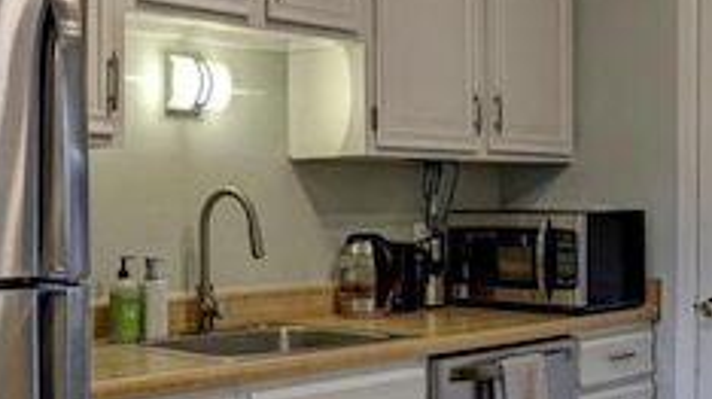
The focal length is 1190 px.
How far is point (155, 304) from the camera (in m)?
2.92
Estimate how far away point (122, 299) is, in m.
2.91
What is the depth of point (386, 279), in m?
3.55
